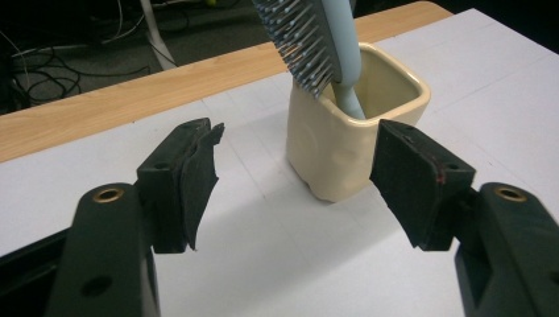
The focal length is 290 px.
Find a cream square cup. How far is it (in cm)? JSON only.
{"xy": [331, 138], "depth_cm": 19.8}
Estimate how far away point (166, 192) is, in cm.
7.6
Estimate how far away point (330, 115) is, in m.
0.19
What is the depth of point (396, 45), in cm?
43.9
